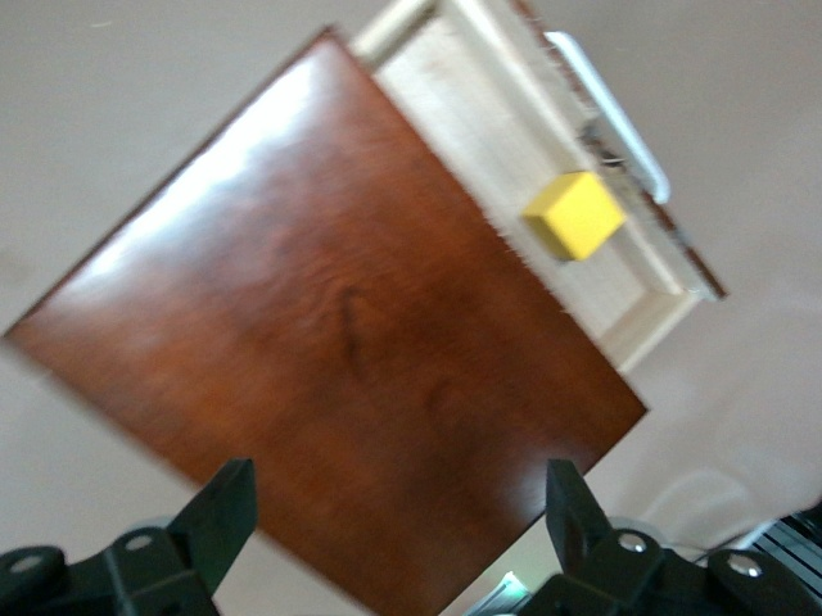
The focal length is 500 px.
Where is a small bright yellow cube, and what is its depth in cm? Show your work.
Position in the image: (574, 214)
Edge pixels: (545, 241), (607, 187)
Size in pixels = √((607 - 545)² + (241 - 187)²) = 82 px
Actual size ≈ 6.0 cm
Distance = focal length × actual size / size in pixels = 500 × 6.0 / 82 = 36.6 cm
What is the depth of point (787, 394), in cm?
67.5
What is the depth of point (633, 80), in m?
0.530
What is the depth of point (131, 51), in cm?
43.0
